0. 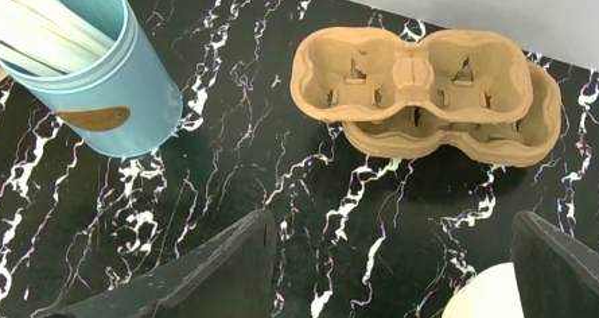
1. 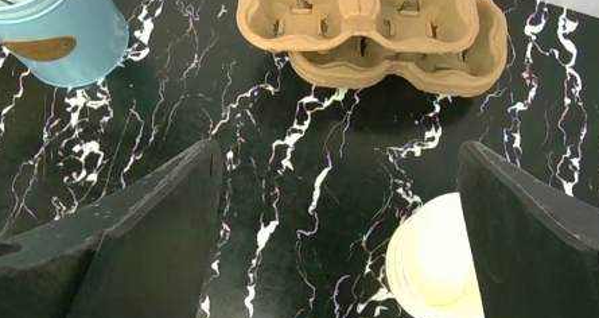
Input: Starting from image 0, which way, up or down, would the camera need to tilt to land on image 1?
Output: down
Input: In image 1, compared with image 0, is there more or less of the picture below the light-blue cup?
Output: more
